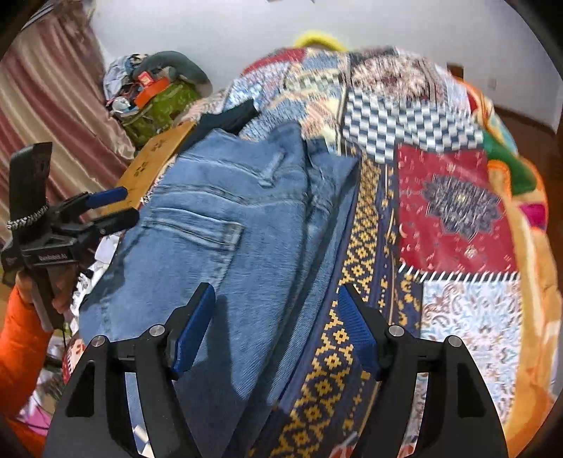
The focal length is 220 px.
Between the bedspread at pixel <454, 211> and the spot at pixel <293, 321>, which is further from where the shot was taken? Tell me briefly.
The bedspread at pixel <454, 211>, I'd say.
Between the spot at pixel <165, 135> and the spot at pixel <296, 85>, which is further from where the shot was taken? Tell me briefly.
The spot at pixel <165, 135>, I'd say.
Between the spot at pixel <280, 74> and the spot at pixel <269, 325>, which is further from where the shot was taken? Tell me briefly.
The spot at pixel <280, 74>, I'd say.
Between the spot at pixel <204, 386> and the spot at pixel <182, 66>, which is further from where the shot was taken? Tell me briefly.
The spot at pixel <182, 66>, I'd say.
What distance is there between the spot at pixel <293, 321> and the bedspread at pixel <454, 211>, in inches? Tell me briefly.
I get 8.8 in.
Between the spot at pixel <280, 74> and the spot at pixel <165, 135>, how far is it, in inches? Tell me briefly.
My estimate is 22.1 in.
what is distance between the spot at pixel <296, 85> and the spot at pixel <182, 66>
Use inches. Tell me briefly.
It's about 52.0 in.
